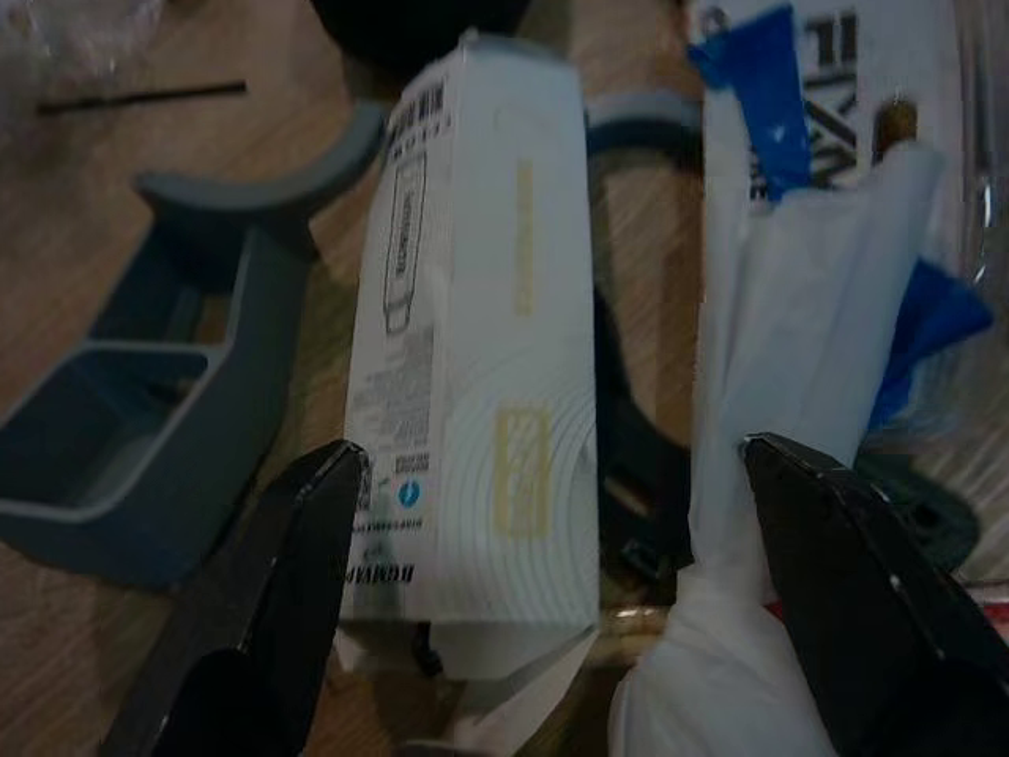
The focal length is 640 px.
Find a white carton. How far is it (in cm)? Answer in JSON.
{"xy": [475, 349], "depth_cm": 12.2}
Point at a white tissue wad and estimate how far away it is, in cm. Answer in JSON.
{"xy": [804, 324], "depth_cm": 11.1}
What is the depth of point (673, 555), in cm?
12.3
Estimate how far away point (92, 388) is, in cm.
15.2
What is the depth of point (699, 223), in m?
0.152
